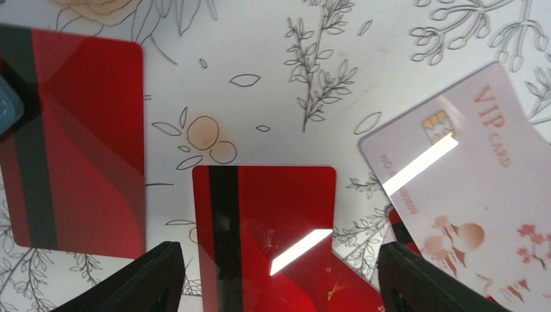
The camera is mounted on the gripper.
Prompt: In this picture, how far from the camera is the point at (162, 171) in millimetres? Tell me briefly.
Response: 106 mm from the camera.

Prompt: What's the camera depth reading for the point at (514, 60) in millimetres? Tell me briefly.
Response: The camera is 93 mm from the point at (514, 60).

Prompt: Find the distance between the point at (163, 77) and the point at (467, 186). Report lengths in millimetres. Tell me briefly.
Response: Around 117 mm, point to point.

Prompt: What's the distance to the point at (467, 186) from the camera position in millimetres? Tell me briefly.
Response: Roughly 104 mm from the viewpoint.

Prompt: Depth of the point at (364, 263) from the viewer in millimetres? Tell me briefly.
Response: I'd say 117 mm.

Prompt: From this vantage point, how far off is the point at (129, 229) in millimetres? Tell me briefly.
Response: Looks like 113 mm.

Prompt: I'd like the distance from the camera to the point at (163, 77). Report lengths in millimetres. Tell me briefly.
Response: Looks like 95 mm.

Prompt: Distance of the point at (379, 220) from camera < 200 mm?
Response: Yes.

